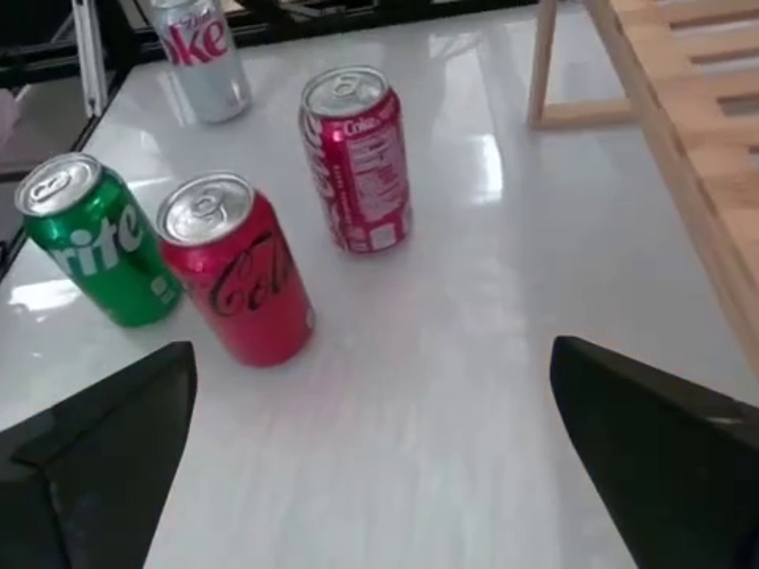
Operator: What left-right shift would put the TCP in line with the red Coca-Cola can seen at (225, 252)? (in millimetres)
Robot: left 61 millimetres
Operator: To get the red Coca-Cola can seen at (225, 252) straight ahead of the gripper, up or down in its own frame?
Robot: down
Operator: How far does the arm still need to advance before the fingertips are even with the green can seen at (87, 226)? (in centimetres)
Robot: approximately 20.3 centimetres
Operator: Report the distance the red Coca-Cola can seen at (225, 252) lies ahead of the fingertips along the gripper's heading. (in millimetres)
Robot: approximately 151 millimetres
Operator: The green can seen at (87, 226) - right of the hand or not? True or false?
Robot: false
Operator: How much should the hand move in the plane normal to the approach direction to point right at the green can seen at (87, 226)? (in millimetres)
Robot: left 154 millimetres and down 21 millimetres
